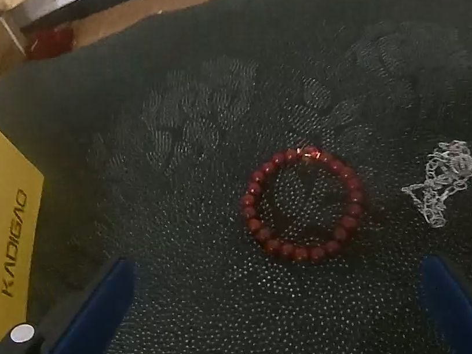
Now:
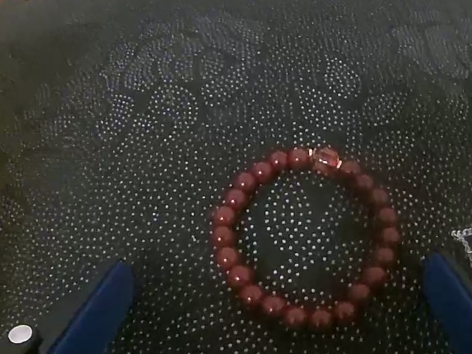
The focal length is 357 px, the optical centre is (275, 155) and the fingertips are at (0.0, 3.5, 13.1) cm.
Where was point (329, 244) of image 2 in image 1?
[319, 208]
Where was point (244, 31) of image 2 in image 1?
[241, 69]
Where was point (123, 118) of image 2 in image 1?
[166, 148]
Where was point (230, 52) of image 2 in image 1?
[233, 87]
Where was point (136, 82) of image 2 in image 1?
[169, 120]
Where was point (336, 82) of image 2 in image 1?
[312, 97]
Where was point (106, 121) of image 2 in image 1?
[154, 152]
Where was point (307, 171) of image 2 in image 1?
[298, 163]
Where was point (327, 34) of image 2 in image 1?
[302, 60]
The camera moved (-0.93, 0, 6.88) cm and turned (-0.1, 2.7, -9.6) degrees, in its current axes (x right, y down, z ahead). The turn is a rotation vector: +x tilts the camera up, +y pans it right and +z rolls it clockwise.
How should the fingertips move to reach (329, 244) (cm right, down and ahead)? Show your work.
Match in image 1: (319, 208)
Lens distortion: small
With the camera's turn undone = (319, 208) rotated by (0.1, -2.7, 9.6) degrees = (293, 212)
Parallax in x = 293 − 329 = -36 px
Pixels from centre = 293 − 275 = 18 px
Depth = (focal length × move right − pixels from centre × move ahead) ÷ parallax = (357 × (-0.93) − 18 × 6.88) ÷ (-36) = (-332.01 − 123.84) ÷ (-36) = -455.85 ÷ (-36) = 12.7 cm
Right of the camera ≈ 2.0 cm
Down from the camera ≈ 3.3 cm
Offset = (right, down, depth) − fingertips = (2.0, 3.3, 12.7) − (0.0, 3.5, 13.1) = (2.0, -0.2, -0.4) cm
If I closed now, would that point be between the fingertips? maybe
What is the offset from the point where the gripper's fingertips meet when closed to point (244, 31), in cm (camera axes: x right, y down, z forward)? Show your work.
Match in image 1: (241, 69)
Lens distortion: too large to triangulate
Depth ≈ 19.2 cm
Right of the camera ≈ -1.7 cm
Down from the camera ≈ -7.0 cm
Offset = (right, down, depth) − fingertips = (-1.7, -7.0, 19.2) − (0.0, 3.5, 13.1) = (-1.7, -10.5, 6.1) cm
If I closed now, would that point be between the fingertips? no
